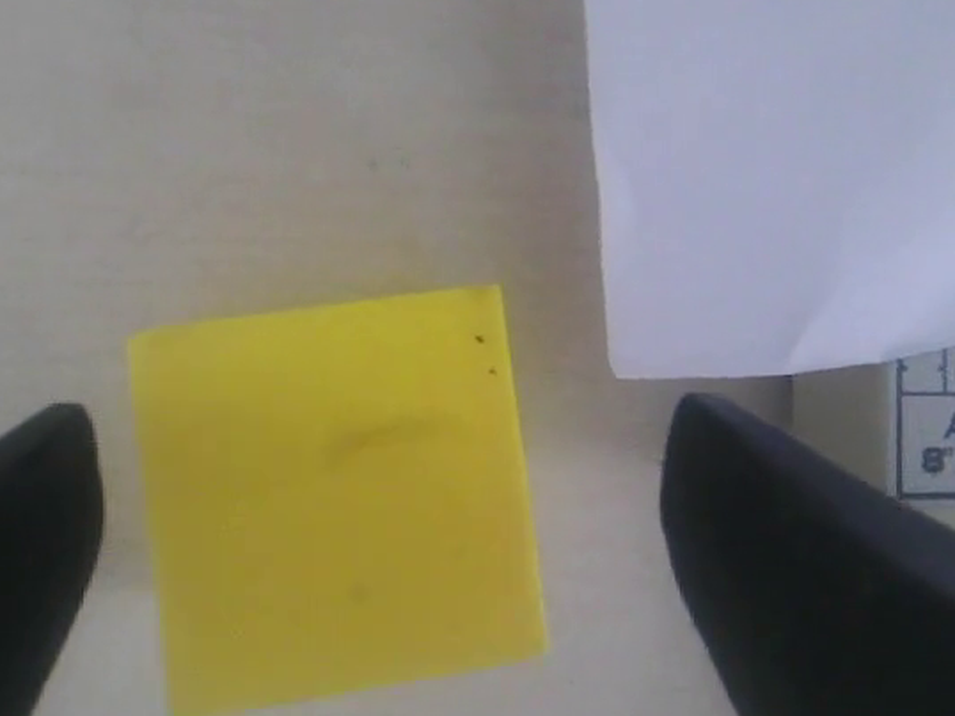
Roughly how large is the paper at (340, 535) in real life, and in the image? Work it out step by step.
Real span ≈ 5.6 cm
Edges: (310, 310), (360, 685)
Apparent span = sqrt((360 - 310)^2 + (685 - 310)^2) = 378 px
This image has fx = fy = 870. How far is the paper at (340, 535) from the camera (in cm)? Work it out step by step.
Depth = focal length * real span / apparent span = 870 * 5.6 / 378 = 12.9 cm
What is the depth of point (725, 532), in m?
0.097
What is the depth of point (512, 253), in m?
0.205
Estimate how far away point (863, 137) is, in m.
0.179
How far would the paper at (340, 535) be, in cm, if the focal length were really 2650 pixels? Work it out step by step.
Depth = focal length * real span / apparent span = 2650 * 5.6 / 378 = 39.3 cm
